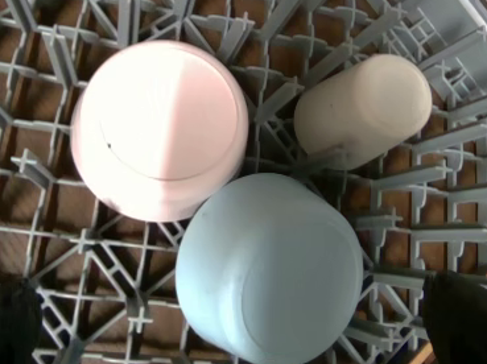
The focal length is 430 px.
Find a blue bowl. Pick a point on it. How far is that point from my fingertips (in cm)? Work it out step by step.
Where the fingertips would meet: pixel (220, 298), depth ≈ 9.5 cm
Blue bowl: pixel (269, 265), depth ≈ 23.5 cm
Forward = object depth − fingertip depth = 23.5 − 9.5 = 14.0 cm
Right of the fingertips ≈ 2.5 cm
Down from the fingertips ≈ 3.1 cm
Straight-line distance = √(forward² + right² + down²) = √(14.0² + 2.5² + 3.1²) = 14.6 cm
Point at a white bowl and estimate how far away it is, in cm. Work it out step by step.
Position in the image: (159, 126)
Edges: (93, 193), (222, 65)
Size in the image = √((222 − 93)² + (193 − 65)²) = 182 px
Actual size ≈ 11.2 cm
Distance = focal length × actual size / size in the image = 430 × 11.2 / 182 = 26.5 cm
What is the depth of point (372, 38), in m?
0.383
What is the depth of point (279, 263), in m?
0.237
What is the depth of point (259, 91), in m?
0.356
